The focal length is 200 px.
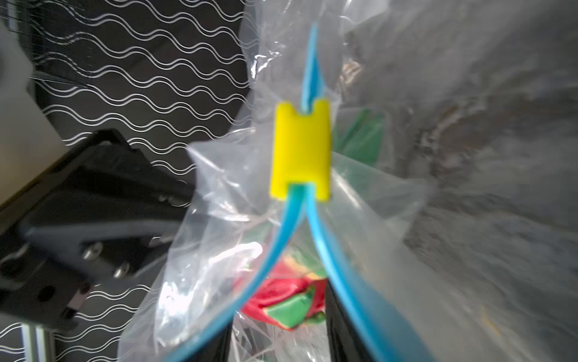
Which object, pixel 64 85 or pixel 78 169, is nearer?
pixel 78 169

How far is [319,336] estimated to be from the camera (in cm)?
19.4

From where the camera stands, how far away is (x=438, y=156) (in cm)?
11.1

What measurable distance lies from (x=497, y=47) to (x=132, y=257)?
21.1cm

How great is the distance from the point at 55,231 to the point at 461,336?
19.3 cm

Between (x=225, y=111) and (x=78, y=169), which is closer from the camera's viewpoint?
(x=78, y=169)

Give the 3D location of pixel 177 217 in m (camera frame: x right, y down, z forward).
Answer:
(-0.052, 0.019, 0.102)

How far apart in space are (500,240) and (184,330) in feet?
0.522

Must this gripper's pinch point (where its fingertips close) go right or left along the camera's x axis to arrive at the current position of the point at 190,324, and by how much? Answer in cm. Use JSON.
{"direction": "left", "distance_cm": 5.0}

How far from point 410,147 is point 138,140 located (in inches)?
19.40

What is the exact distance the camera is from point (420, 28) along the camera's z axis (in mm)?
123

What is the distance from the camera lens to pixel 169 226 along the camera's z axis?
0.333ft

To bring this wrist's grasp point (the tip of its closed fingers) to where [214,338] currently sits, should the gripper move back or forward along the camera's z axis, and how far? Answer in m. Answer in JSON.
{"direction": "back", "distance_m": 0.028}

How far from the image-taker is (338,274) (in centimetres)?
7.4

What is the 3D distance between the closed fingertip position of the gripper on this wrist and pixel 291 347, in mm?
200

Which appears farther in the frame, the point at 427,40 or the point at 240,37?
the point at 240,37

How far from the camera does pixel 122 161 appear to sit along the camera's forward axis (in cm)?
11.6

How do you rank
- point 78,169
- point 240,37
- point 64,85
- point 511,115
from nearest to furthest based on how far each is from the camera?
point 511,115 → point 78,169 → point 64,85 → point 240,37

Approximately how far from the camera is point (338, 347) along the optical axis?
0.247 feet

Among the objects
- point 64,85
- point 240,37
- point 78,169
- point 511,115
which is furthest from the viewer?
point 240,37

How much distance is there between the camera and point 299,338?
0.734ft

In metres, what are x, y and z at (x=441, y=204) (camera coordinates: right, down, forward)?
(0.086, 0.013, 0.108)

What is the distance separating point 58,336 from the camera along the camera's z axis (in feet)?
1.417

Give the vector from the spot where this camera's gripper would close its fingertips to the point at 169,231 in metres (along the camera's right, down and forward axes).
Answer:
(-0.058, -0.025, 0.008)

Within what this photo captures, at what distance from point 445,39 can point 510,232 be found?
0.095 meters

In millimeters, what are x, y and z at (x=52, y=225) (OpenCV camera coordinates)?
(-99, 19, 87)
